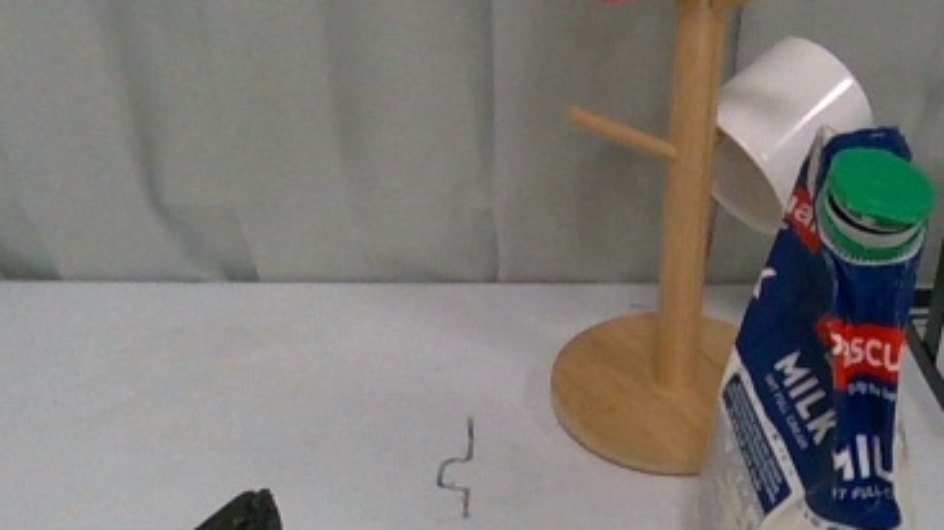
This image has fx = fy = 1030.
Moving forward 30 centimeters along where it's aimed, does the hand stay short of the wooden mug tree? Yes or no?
Yes.

